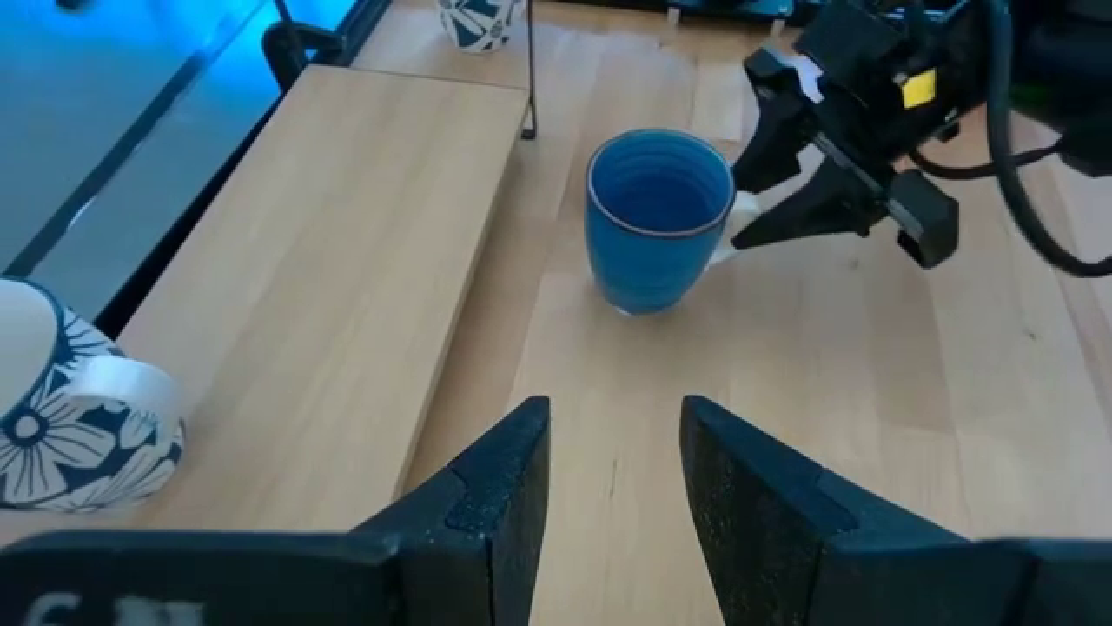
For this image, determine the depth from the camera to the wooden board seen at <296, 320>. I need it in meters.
Close to 0.345 meters.
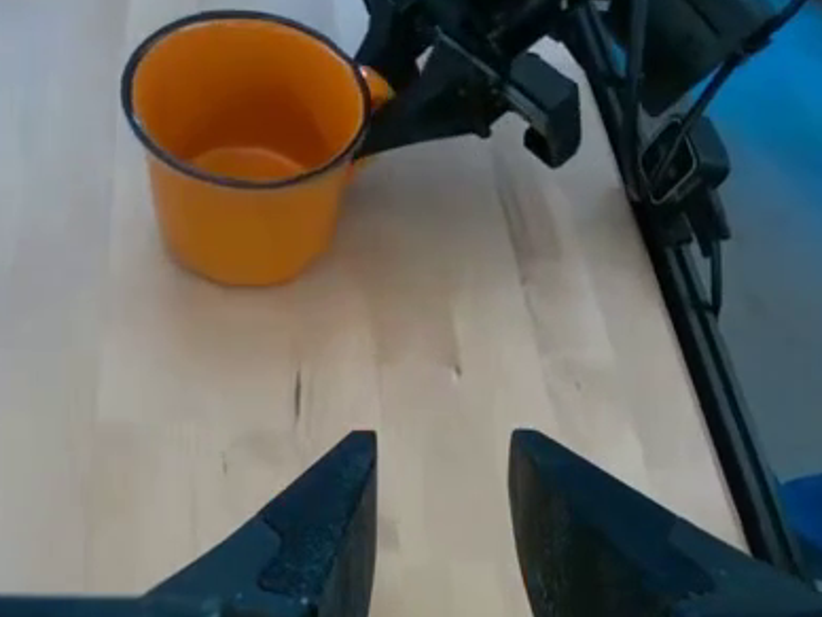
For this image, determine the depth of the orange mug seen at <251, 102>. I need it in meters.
Close to 0.384 meters.
